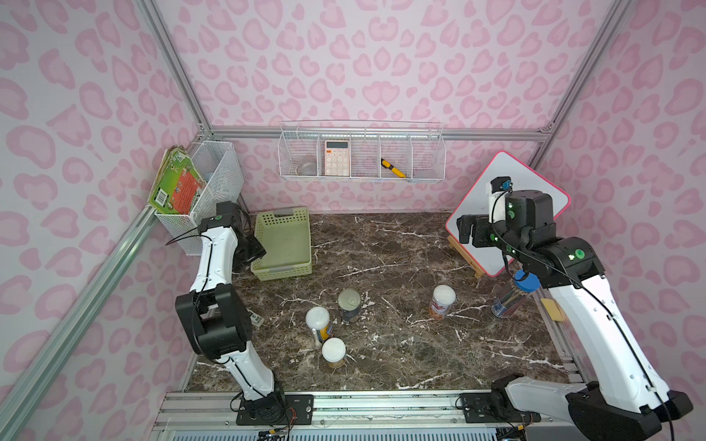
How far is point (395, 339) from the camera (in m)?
0.875
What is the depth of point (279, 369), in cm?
82.1
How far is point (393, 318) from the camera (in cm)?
91.8
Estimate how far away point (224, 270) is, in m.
0.524
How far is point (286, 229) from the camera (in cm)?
117.8
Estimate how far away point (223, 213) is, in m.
0.714
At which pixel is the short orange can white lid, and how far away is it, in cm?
(334, 348), 78.7 cm
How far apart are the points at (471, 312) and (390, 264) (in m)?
0.328
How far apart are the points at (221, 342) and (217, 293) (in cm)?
9.2
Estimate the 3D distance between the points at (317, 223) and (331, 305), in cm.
39.3
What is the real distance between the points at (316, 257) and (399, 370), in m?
0.503
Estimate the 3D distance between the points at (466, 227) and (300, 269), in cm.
61.4
